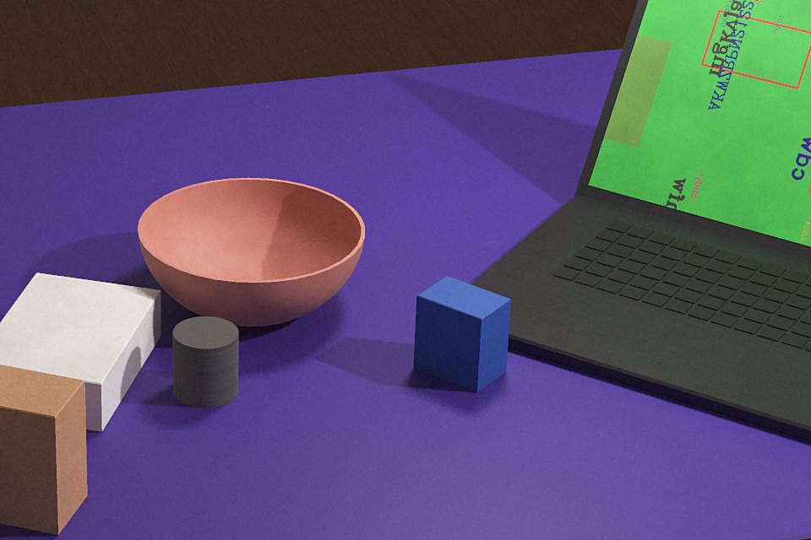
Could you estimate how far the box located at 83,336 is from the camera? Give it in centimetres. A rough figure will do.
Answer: 188
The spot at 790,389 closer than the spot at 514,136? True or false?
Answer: True.
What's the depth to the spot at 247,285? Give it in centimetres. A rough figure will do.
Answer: 192
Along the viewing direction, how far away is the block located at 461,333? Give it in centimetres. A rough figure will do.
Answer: 190
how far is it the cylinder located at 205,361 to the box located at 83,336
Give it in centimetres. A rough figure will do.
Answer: 9
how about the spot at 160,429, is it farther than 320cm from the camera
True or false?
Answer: False.
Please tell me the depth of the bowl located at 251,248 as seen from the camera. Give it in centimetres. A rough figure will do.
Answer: 206
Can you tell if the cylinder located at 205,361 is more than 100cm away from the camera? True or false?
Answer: True.
